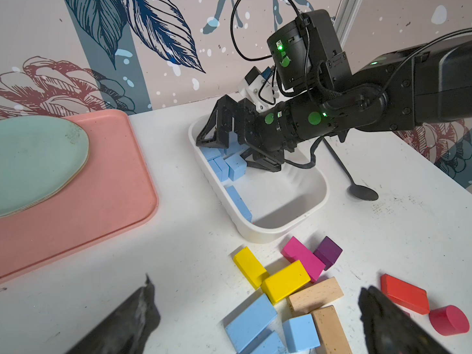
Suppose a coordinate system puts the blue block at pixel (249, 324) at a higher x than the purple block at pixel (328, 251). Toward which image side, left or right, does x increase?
left
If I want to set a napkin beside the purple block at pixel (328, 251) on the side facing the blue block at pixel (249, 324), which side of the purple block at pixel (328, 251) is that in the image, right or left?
left
